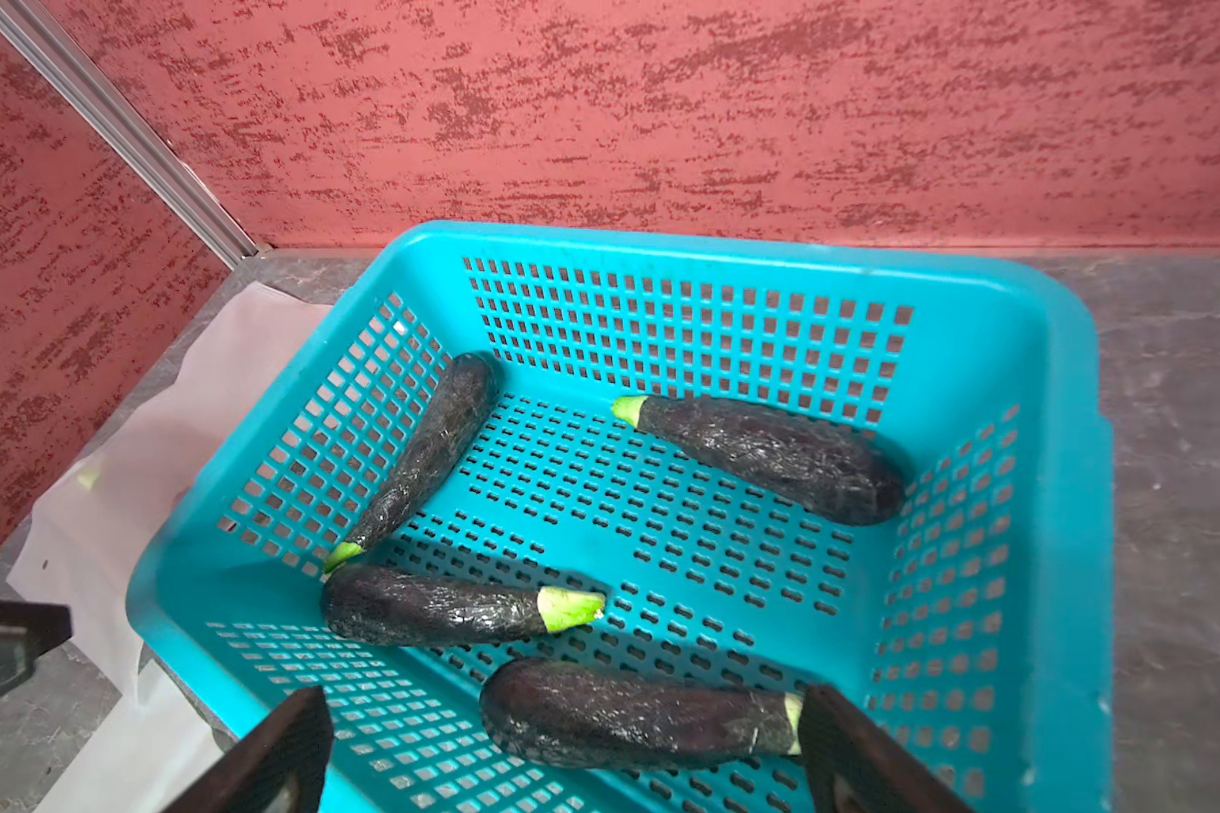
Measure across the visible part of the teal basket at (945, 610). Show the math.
Physical size ≈ 37.5 cm
Edge pixels: (145, 554), (1111, 560)
Size in the image = √((1111 − 145)² + (560 − 554)²) = 966 px
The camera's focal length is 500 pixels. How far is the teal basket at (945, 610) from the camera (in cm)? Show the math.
Depth = focal length × physical size / size in the image = 500 × 37.5 / 966 = 19.4 cm
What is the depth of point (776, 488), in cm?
25.4
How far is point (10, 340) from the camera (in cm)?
50.4
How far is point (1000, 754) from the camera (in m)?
0.13
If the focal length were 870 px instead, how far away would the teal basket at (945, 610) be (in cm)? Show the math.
Depth = focal length × physical size / size in the image = 870 × 37.5 / 966 = 33.8 cm
